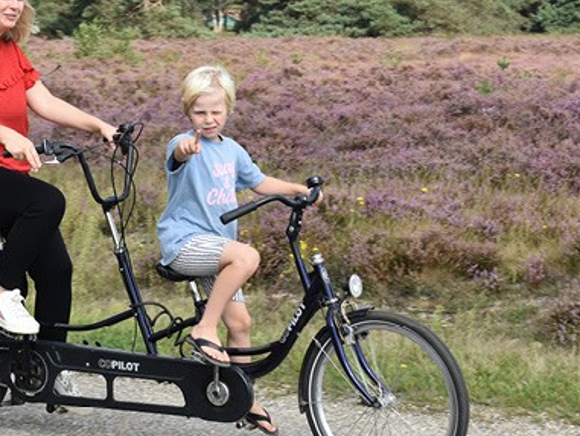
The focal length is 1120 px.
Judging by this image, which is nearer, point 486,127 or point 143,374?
point 143,374

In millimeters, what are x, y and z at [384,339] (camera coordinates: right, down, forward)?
(377, 484, 4508)

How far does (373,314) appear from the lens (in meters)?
4.51

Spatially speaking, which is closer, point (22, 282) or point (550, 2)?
point (22, 282)

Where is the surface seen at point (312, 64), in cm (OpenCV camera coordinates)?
(61, -413, 3032)

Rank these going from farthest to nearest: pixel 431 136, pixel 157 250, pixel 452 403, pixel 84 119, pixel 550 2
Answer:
1. pixel 550 2
2. pixel 431 136
3. pixel 157 250
4. pixel 84 119
5. pixel 452 403

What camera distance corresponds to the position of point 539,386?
5660mm

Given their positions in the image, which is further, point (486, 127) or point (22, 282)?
point (486, 127)

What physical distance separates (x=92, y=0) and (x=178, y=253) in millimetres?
53802

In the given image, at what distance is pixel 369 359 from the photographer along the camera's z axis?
180 inches

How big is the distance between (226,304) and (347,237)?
5.13m

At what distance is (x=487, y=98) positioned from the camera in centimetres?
1810

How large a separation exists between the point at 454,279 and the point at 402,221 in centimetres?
125

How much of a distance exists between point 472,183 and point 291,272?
13.5ft

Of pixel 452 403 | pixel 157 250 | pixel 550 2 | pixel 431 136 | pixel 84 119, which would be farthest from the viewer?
pixel 550 2

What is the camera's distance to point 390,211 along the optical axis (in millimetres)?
10507

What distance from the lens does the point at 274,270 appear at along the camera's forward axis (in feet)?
30.7

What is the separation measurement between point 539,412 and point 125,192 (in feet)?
7.33

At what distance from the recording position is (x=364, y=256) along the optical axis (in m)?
9.20

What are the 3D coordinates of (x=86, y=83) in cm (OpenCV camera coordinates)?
(-440, -291, 2395)

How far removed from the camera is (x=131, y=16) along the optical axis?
57178mm

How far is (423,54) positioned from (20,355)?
33.0m

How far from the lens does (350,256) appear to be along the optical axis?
9.28 m
